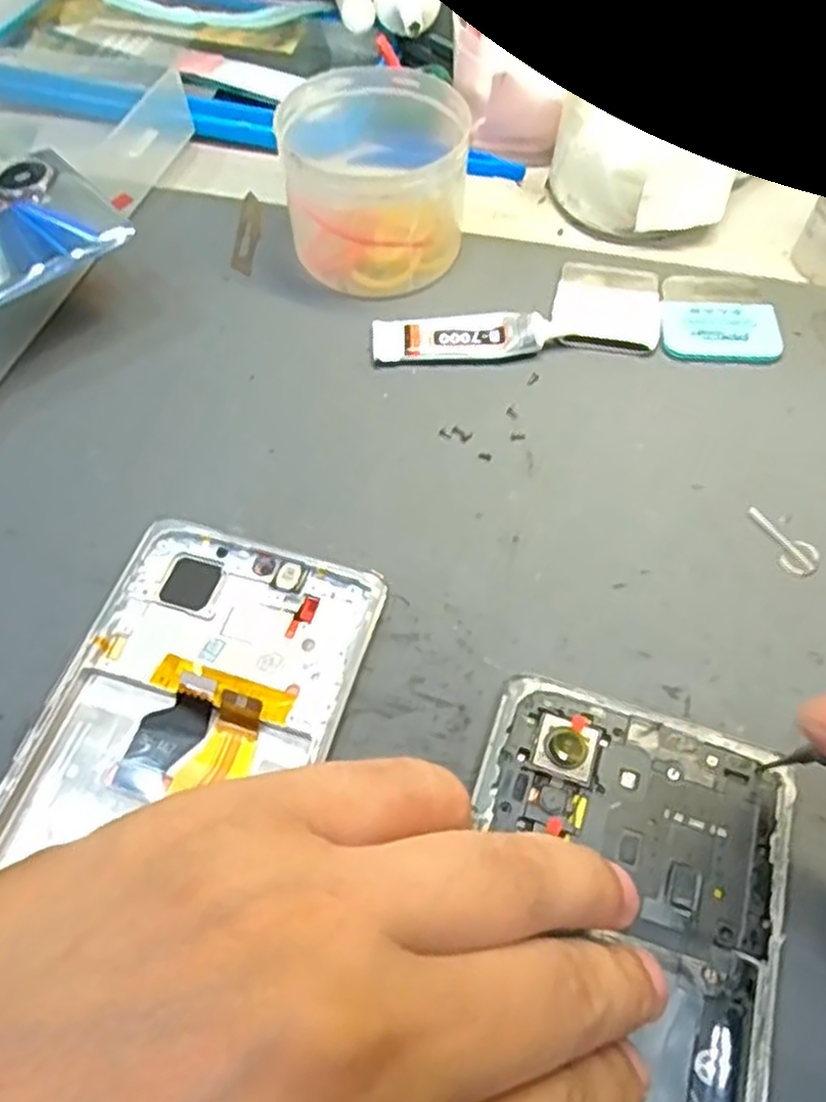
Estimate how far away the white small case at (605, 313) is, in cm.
28.0
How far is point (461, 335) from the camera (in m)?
0.26
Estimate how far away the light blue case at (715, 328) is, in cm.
27.3
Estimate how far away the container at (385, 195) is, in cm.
28.0
